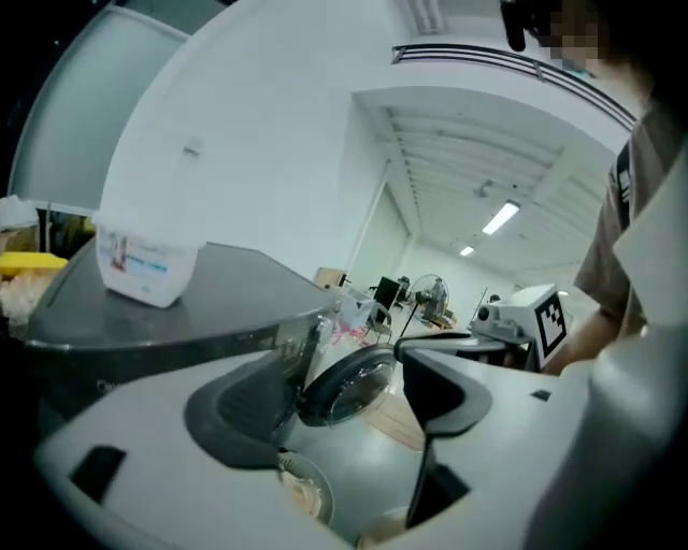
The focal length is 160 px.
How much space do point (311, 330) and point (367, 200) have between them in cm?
198.9

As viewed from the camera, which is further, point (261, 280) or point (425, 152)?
point (425, 152)

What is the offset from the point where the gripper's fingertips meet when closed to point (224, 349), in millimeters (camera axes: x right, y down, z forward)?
(-159, 42, 56)

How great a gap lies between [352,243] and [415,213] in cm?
281.2

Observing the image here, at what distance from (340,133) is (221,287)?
154.0cm

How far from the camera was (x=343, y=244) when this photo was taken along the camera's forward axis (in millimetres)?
1933

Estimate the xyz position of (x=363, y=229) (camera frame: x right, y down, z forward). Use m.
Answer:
(0.268, -0.612, 2.139)

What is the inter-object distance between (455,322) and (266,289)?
585.6cm

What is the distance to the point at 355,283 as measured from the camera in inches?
116.63

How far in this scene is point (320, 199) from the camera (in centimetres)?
133.1

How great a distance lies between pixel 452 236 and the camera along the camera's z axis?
14.058ft

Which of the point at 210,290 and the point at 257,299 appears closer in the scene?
the point at 210,290

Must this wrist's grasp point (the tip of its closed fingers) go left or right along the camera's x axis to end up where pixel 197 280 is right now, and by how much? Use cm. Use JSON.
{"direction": "left", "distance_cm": 27.8}

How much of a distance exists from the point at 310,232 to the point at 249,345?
129.9 cm

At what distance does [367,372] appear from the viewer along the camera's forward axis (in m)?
0.51

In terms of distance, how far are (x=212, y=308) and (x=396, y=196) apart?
3.35m

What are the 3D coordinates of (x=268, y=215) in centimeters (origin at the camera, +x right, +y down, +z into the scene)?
(-51.3, -40.1, 100.4)

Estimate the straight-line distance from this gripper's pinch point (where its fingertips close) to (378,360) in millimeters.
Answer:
519

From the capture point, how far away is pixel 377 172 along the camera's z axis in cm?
189.6

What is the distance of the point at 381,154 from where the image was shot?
177.6 centimetres

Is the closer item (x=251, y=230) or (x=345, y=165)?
(x=251, y=230)

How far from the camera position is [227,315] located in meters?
0.20

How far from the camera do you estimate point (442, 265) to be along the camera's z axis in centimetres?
497.2

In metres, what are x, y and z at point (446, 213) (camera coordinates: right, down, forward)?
(2.273, -1.359, 3.118)

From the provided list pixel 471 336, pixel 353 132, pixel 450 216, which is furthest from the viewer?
pixel 450 216

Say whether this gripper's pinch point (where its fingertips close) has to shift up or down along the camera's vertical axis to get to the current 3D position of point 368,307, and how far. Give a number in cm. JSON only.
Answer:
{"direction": "down", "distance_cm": 34.9}

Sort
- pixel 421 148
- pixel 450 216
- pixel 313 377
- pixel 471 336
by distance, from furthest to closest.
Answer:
pixel 450 216
pixel 421 148
pixel 313 377
pixel 471 336
